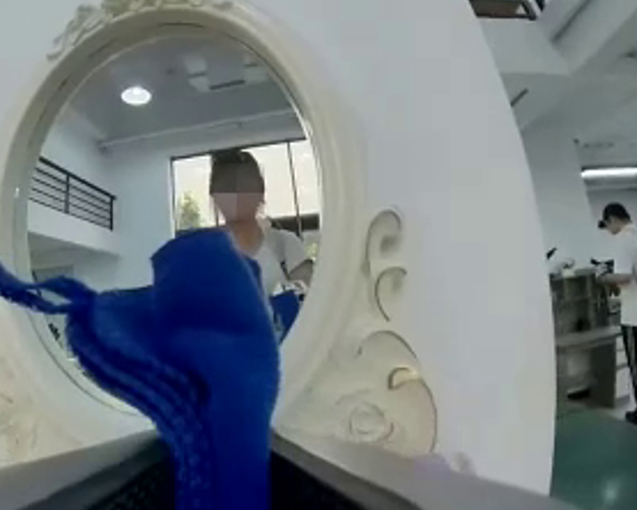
Depth estimate for point (267, 81), please.
[A] 429 mm [B] 297 mm
A
How far from the camera would you say point (513, 210) is?
[A] 1168 mm [B] 716 mm [C] 439 mm
C
Estimate the true distance between point (267, 81) and point (47, 134).
[A] 703 mm [B] 362 mm
B
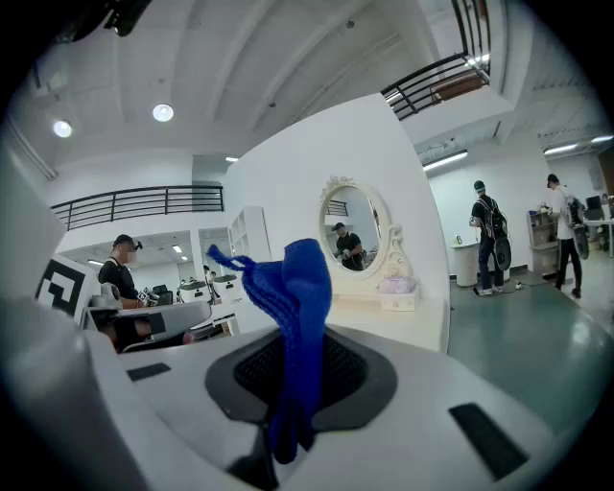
Depth estimate for point (291, 199), please.
[A] 1315 mm [B] 801 mm
A
How far from the camera would you say point (274, 287) is?
[A] 95 mm [B] 423 mm [C] 201 mm [D] 45 mm
A
Estimate the true distance between point (315, 211) and point (373, 301).
[A] 1162 mm [B] 749 mm
B
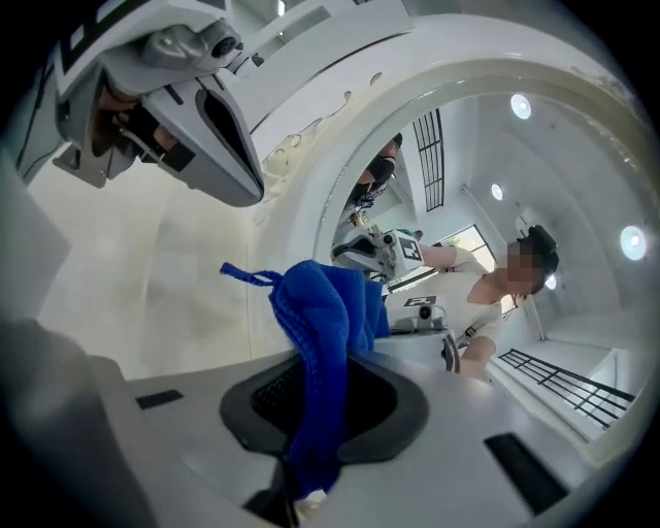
Depth estimate for point (310, 194), please.
[A] 167 mm [B] 77 mm [C] 775 mm [D] 359 mm
A
How far from the camera would you say point (332, 329) is?
[A] 87 mm [B] 45 mm
A
Estimate the true distance between point (242, 217) and point (253, 219).
[A] 18 mm [B] 37 mm
B
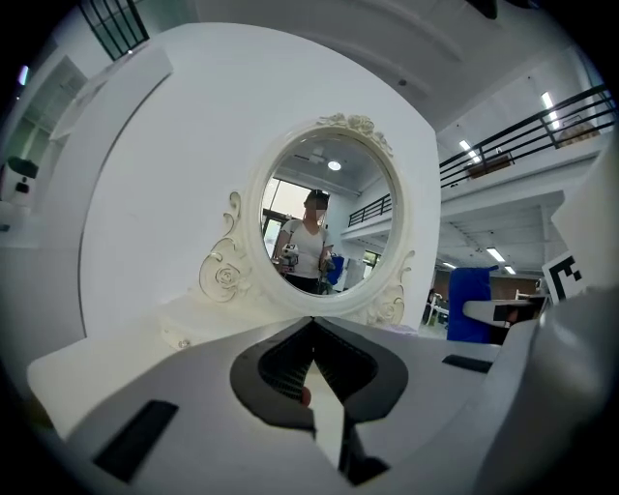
Depth estimate for point (423, 141), please.
[A] 556 mm [B] 391 mm [C] 193 mm [D] 275 mm
A
How far from the camera would you say point (298, 165) is?
[A] 443 mm [B] 734 mm
A
Estimate the true distance between point (238, 267) and point (423, 141).
[A] 393 mm [B] 628 mm [C] 247 mm [D] 1002 mm
D
